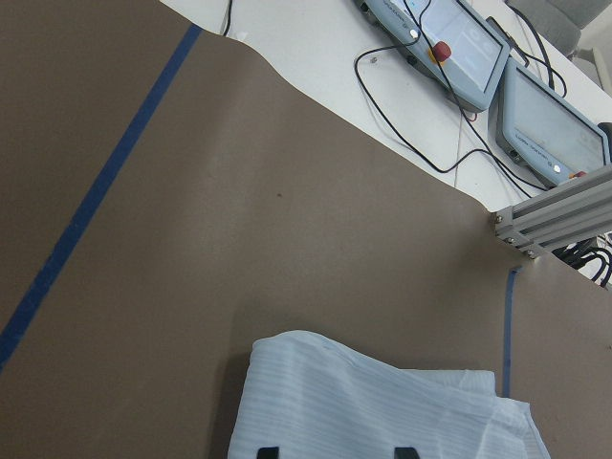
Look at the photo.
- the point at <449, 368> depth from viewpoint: 0.400 metres
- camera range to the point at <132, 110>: 0.330 metres
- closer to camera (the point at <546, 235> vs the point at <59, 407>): the point at <59, 407>
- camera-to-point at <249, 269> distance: 0.334 metres
